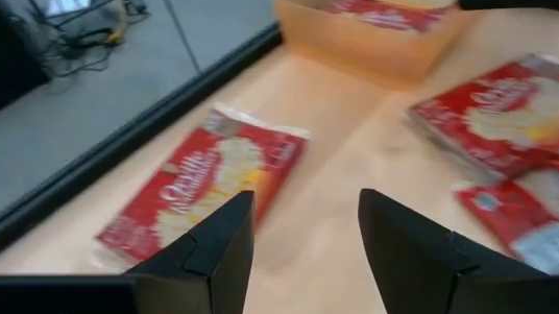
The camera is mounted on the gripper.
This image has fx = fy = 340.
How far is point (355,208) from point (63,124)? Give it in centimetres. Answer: 193.4 centimeters
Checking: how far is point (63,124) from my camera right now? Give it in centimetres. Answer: 176.5 centimeters
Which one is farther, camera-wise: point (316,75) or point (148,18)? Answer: Point (148,18)
